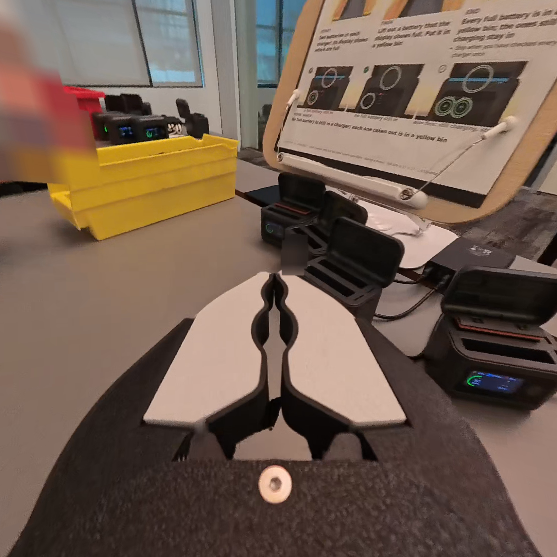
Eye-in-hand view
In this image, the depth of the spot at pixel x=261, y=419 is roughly 7 cm.
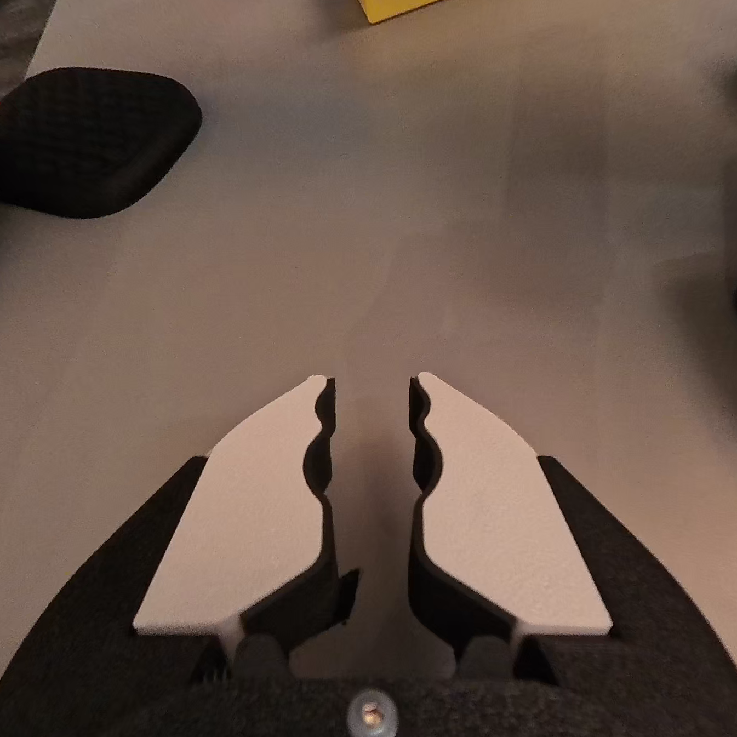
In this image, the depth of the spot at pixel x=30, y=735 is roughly 5 cm.
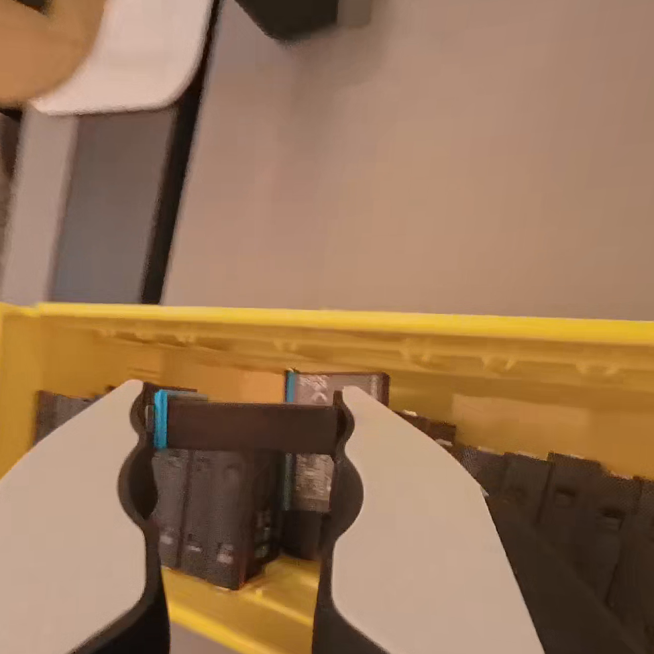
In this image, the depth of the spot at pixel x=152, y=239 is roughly 34 cm.
